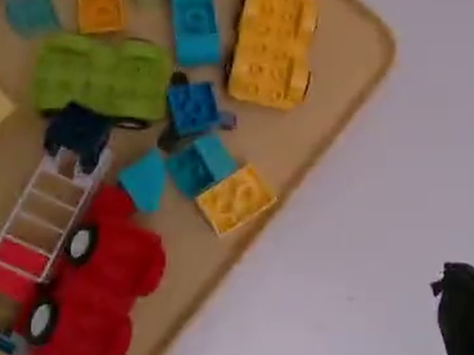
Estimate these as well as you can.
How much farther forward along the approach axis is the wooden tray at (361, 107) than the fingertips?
287 millimeters

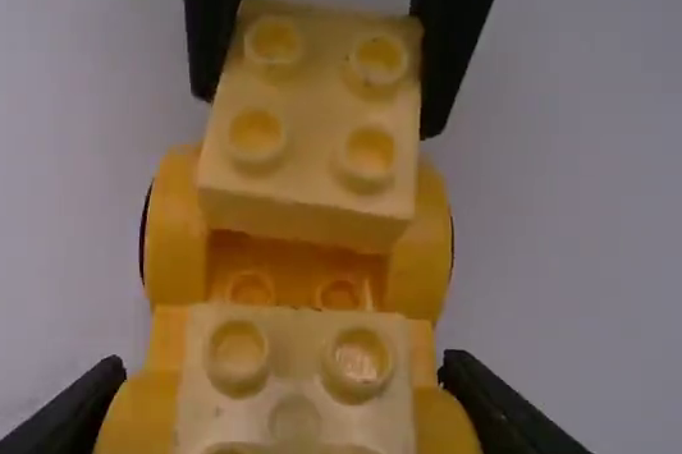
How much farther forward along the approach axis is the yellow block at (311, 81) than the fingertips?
10 millimeters

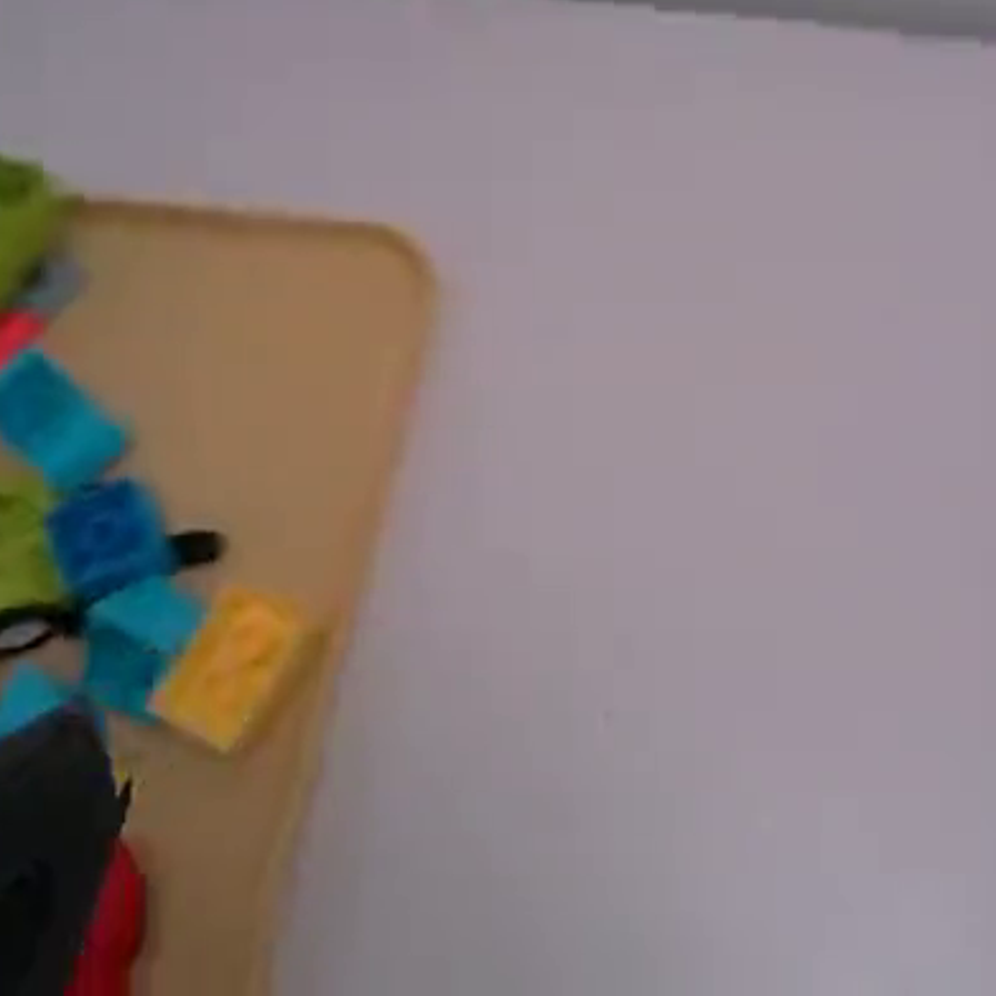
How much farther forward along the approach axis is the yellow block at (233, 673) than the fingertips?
176 millimeters

